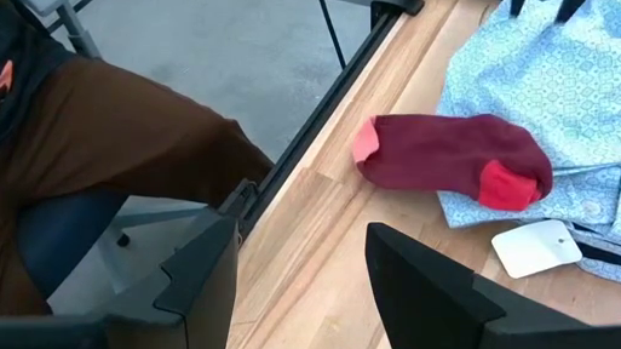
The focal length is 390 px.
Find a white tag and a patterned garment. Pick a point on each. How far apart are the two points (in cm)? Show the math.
White tag: pixel (536, 246), depth ≈ 29.3 cm
Patterned garment: pixel (555, 76), depth ≈ 31.4 cm
Gap across the image ≈ 13.6 cm
Depth gap = 31.4 − 29.3 = 2.1 cm
Total distance = √(gap across the image² + depth gap²) = √(13.6² + 2.1²) = 13.8 cm
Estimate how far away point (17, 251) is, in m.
0.631
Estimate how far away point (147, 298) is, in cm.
6.2
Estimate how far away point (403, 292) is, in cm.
8.3
